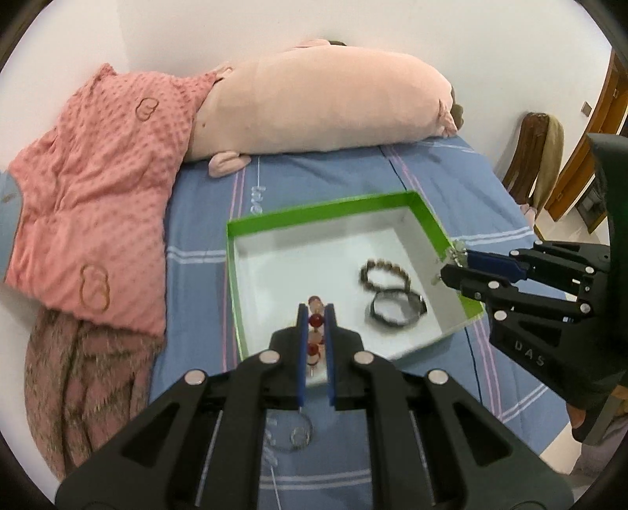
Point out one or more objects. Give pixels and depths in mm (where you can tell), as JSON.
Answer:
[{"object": "dark watch", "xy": [397, 309], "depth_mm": 296}, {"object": "green-rimmed box", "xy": [314, 212], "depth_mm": 302}, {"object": "brown bead bracelet", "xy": [387, 274]}, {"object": "long pink plush pillow", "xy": [314, 105], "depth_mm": 381}, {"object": "wooden chair", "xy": [535, 164]}, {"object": "pink blanket", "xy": [98, 188]}]

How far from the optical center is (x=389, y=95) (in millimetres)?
383

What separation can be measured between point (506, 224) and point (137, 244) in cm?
65.6

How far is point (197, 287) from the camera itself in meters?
0.304

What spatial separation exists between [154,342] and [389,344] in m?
0.298

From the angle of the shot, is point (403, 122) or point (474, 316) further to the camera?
point (403, 122)

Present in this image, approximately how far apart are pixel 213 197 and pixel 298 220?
0.620ft

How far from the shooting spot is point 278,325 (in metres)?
0.281

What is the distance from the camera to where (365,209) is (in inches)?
12.74

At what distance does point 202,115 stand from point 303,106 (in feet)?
0.651

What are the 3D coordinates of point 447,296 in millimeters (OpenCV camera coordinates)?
(181, 62, 285)

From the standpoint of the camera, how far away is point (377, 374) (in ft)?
0.219

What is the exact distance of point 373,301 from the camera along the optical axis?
0.932 ft

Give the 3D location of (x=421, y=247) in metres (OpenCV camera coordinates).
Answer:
(0.159, -0.004, 0.330)

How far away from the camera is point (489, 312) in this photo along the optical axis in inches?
4.56

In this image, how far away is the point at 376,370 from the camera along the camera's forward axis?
69 millimetres

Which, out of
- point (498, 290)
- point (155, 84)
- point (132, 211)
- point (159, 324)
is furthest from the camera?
point (155, 84)

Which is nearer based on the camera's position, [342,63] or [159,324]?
[159,324]
